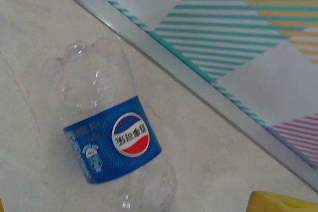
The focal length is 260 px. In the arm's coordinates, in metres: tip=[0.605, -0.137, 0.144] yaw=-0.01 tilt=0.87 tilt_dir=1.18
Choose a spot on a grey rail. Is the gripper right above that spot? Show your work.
Grey rail: at (174, 66)
Spot straight below the gripper: (60, 203)
Offset right in the picture ≈ 0.110 m
Offset up in the picture ≈ 0.134 m
Picture right, in the arm's axes = (cos(yaw), sin(yaw)) = (cos(-0.01), sin(-0.01)) = (1.000, -0.010)
Picture up, in the arm's axes = (-sin(yaw), cos(yaw)) = (0.010, 1.000)
Move = offset right × picture right + offset up × picture up = 0.110 × (1.000, -0.010) + 0.134 × (0.010, 1.000) = (0.111, 0.133) m
New position = tip + move = (0.605, -0.137) + (0.111, 0.133) = (0.716, -0.004) m
Distance to move = √(0.111² + 0.133²) = 0.173 m
Lined up (within 0.02 m)? 0.173 ≥ 0.02, so no
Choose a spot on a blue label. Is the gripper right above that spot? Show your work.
Blue label: at (87, 150)
Spot straight below the gripper: (60, 203)
Offset right in the picture ≈ 0.005 m
Offset up in the picture ≈ 0.031 m
Picture right, in the arm's axes = (cos(yaw), sin(yaw)) = (cos(-0.01), sin(-0.01)) = (1.000, -0.010)
Picture up, in the arm's axes = (-sin(yaw), cos(yaw)) = (0.010, 1.000)
Move = offset right × picture right + offset up × picture up = 0.005 × (1.000, -0.010) + 0.031 × (0.010, 1.000) = (0.005, 0.031) m
New position = tip + move = (0.605, -0.137) + (0.005, 0.031) = (0.610, -0.106) m
Distance to move = √(0.005² + 0.031²) = 0.031 m
Lined up (within 0.02 m)? 0.031 ≥ 0.02, so no
